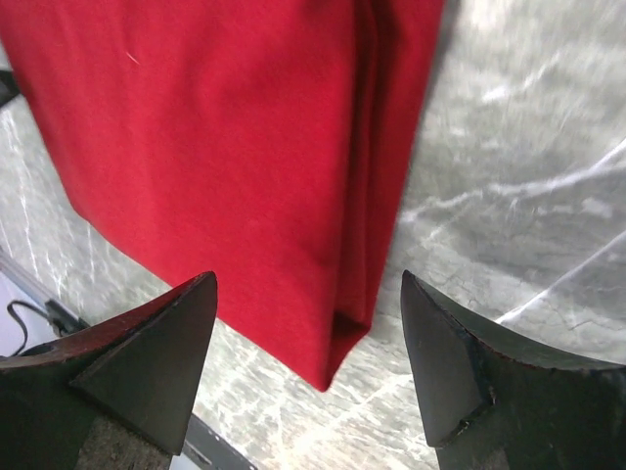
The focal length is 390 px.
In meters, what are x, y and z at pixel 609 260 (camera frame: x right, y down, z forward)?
(0.098, 0.009, 0.129)

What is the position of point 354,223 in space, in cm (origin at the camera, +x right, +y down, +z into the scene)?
(1.4, -0.4, 16.0)

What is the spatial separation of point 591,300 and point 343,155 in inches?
4.09

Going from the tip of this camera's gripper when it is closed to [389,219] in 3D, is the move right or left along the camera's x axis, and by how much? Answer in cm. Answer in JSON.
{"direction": "right", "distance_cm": 3.5}

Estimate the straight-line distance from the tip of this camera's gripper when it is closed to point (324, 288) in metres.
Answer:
0.017

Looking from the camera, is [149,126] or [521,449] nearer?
[521,449]

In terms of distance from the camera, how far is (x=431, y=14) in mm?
116

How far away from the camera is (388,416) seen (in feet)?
0.778

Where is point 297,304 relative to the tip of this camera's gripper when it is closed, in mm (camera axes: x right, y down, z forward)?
(-5, 14, 27)

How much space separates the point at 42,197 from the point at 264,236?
0.368 metres

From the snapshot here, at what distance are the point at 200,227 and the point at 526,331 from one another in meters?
0.160

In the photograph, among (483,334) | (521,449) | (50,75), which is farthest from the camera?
(50,75)

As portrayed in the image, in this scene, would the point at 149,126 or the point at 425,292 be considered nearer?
the point at 425,292

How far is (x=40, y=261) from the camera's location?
53.1 cm

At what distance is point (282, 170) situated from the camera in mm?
151

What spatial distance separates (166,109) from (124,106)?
4.1 cm

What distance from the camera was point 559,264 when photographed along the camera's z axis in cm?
13.9

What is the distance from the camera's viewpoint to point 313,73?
124mm

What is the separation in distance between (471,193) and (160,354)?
0.389 ft

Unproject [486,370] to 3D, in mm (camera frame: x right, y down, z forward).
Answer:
(31, 25, 71)

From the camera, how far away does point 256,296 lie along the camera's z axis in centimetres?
19.4

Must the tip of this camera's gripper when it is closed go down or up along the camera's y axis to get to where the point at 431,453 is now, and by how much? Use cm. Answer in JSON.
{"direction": "down", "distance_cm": 4.3}

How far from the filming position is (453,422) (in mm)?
88

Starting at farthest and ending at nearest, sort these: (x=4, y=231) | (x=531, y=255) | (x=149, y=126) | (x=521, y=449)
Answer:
(x=4, y=231) → (x=149, y=126) → (x=531, y=255) → (x=521, y=449)

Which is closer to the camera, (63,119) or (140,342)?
(140,342)

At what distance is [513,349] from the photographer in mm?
76

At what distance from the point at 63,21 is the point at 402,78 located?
190 millimetres
